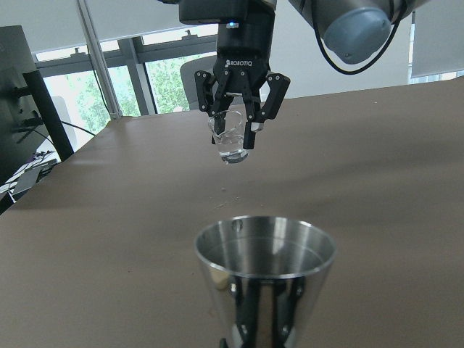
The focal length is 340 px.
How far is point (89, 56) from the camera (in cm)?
110.3
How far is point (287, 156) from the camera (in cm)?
72.8
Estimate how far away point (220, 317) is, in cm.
12.1
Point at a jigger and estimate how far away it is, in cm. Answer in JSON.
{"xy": [264, 268], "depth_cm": 14.3}
